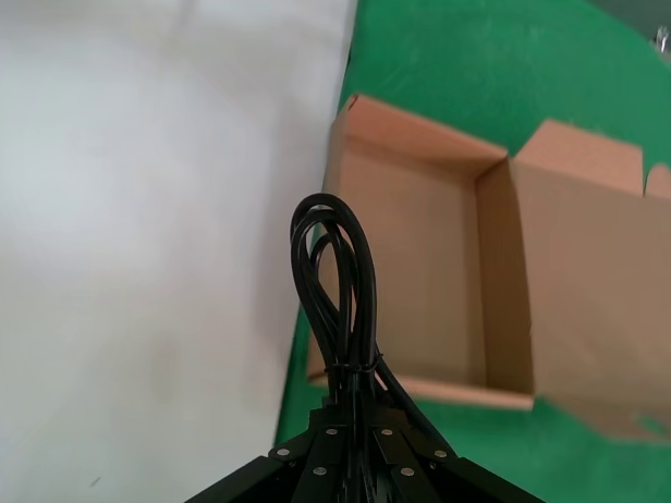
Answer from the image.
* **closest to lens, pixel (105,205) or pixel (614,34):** pixel (105,205)
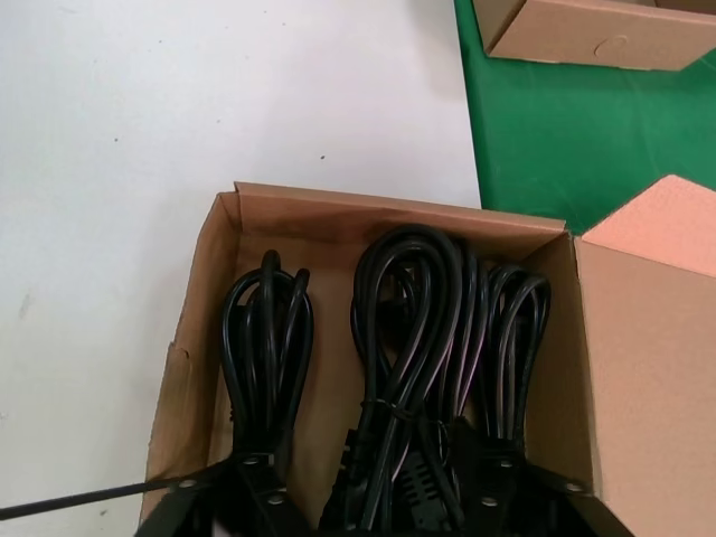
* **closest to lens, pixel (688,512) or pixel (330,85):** pixel (688,512)
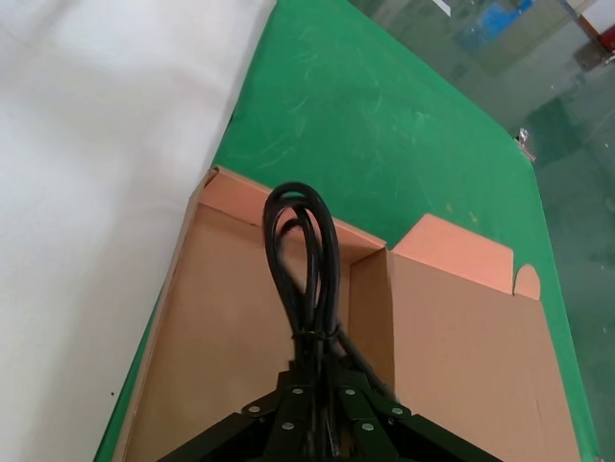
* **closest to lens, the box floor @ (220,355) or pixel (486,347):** box floor @ (220,355)
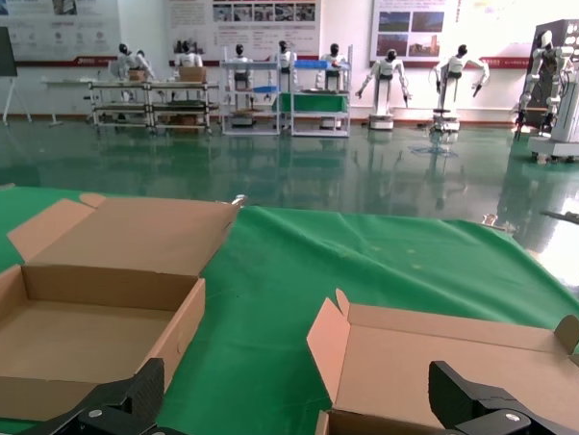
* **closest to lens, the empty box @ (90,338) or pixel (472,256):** empty box @ (90,338)
